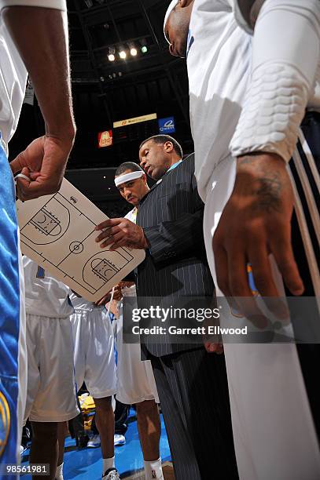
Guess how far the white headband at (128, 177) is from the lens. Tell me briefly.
Somewhere near 12.9 ft.
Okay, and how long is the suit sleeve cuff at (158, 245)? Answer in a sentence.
I'd guess 0.5 ft.
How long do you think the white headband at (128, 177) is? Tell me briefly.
Best guess, 0.6 ft.
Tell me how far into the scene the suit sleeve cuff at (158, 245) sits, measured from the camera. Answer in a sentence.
It's 8.2 ft away.
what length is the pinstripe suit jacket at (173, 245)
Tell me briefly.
around 2.6 ft
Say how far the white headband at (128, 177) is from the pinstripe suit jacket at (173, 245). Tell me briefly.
Roughly 5.0 ft in a straight line.
